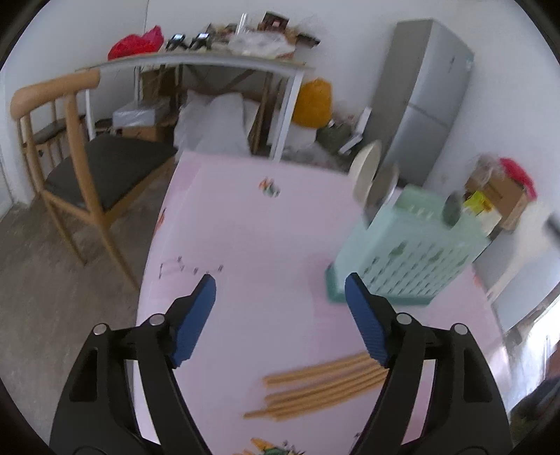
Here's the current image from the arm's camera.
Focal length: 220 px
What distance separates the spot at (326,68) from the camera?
1.60 m
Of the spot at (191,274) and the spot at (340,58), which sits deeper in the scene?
The spot at (340,58)
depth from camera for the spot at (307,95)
1.41 m
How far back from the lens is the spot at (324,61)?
1.56 m
